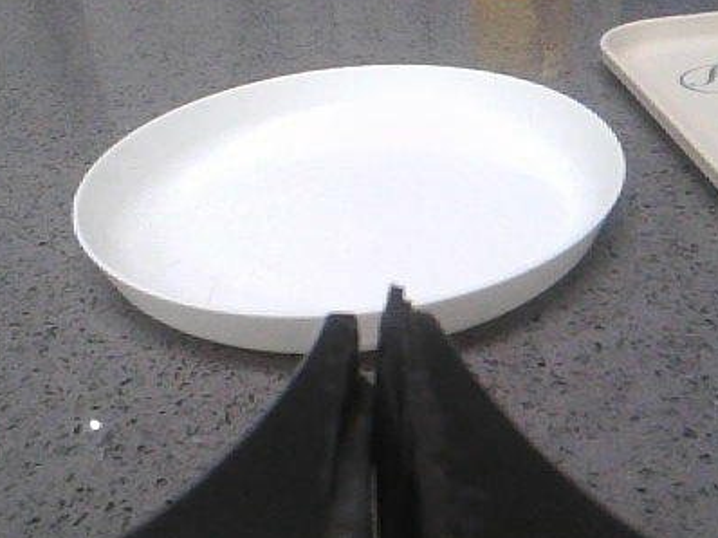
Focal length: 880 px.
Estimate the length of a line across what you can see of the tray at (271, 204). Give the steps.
Actual size ≈ 16.9 cm
Opposite edges: (74, 228), (620, 188)
Apparent size = sqrt((620 - 74)^2 + (228 - 188)^2) = 547 px
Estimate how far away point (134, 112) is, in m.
0.429
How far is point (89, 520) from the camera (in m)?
0.196
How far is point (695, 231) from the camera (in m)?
0.284
